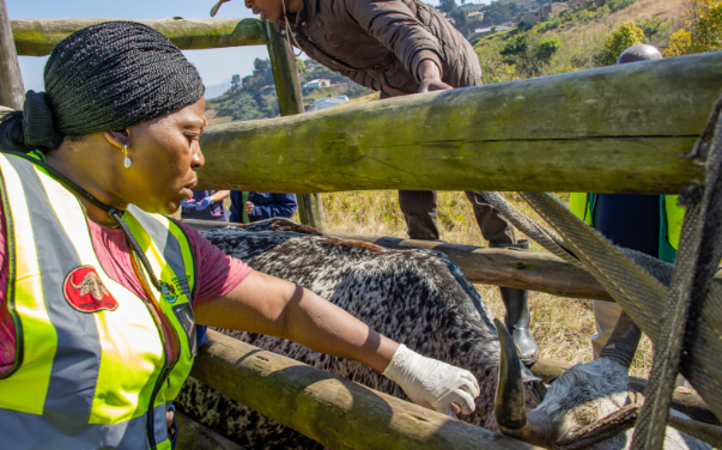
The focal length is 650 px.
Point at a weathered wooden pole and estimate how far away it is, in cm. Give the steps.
Location: (171, 28)
Endpoints: (4, 28), (265, 32)
Span in pixels = sqrt((265 - 4)**2 + (32 - 28)**2) = 261 px
Physical span ~ 113.0 cm
Distance = focal length * physical span / span in pixels = 650 * 113.0 / 261 = 281.4 cm
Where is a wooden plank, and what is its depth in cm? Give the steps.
Location: (489, 266)
Endpoints: (187, 219), (611, 298)
Span in pixels = sqrt((611 - 187)**2 + (298 - 219)**2) = 431 px
Physical span ~ 143.4 cm
Distance = focal length * physical span / span in pixels = 650 * 143.4 / 431 = 216.3 cm
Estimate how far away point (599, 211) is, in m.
2.279
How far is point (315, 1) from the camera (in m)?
2.210
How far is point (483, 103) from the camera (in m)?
1.131
